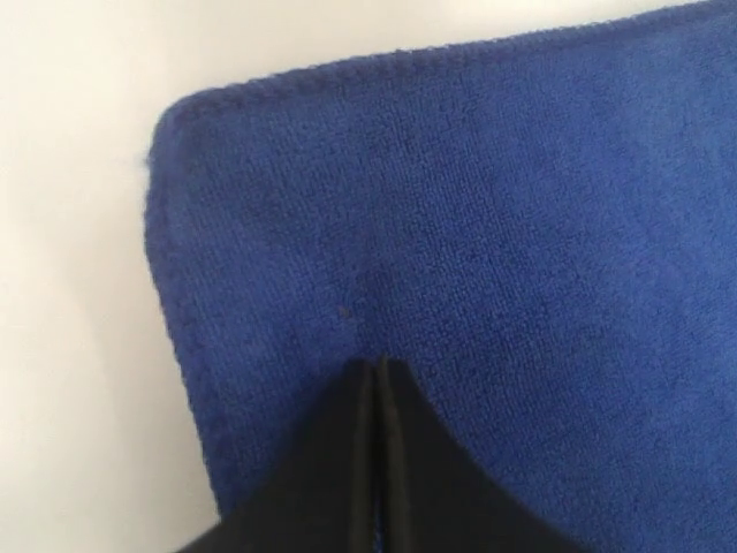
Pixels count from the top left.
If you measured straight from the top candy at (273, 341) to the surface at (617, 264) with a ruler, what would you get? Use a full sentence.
The camera can't see the top candy from here.
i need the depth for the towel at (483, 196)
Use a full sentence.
The towel at (483, 196) has a depth from the camera of 135 mm.
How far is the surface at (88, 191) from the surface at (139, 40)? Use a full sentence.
The vector from the surface at (88, 191) to the surface at (139, 40) has a length of 38 mm.
